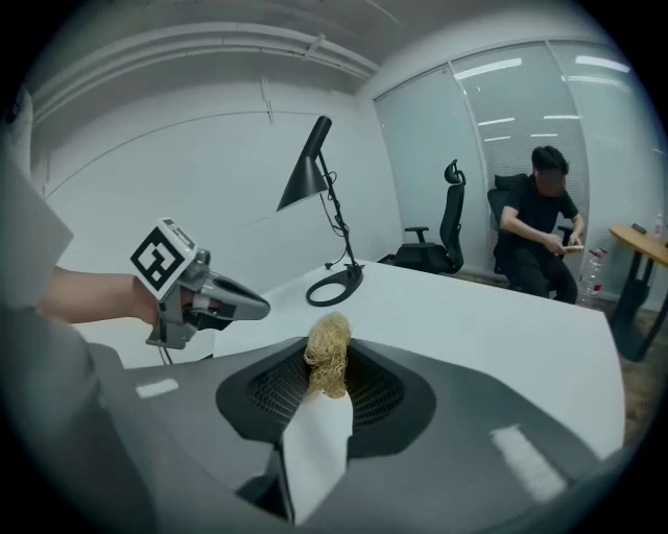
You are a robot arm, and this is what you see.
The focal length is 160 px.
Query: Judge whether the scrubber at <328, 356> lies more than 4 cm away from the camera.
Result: yes
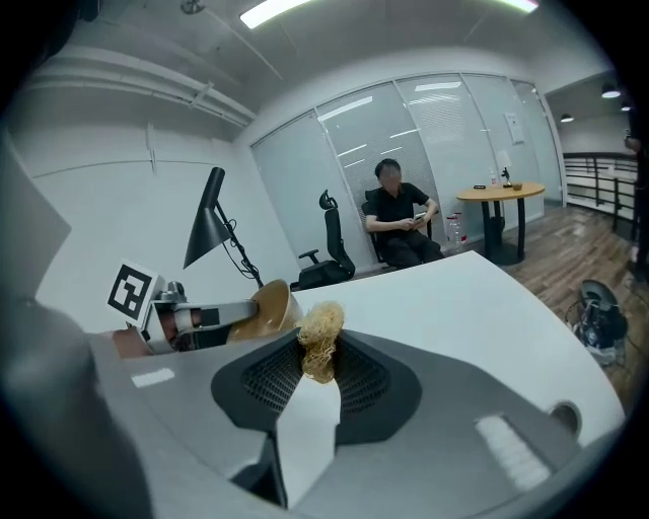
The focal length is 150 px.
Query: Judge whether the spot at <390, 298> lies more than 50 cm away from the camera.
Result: no
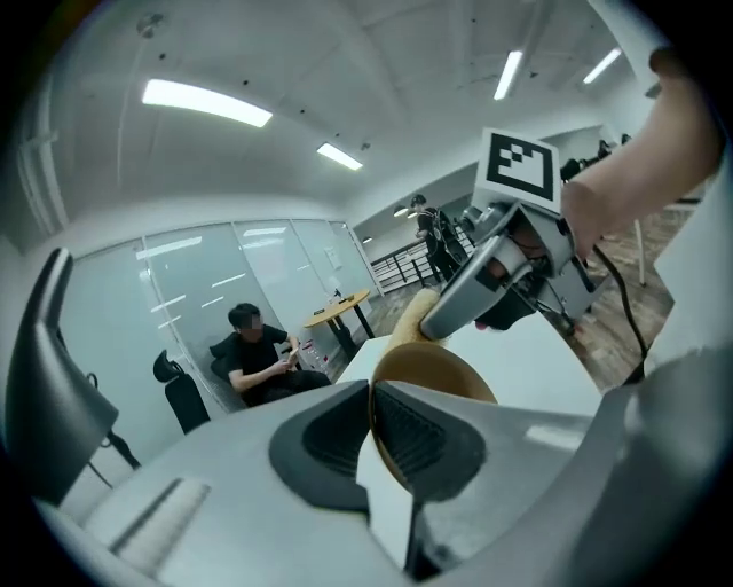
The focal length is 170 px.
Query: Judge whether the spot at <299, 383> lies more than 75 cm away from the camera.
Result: yes
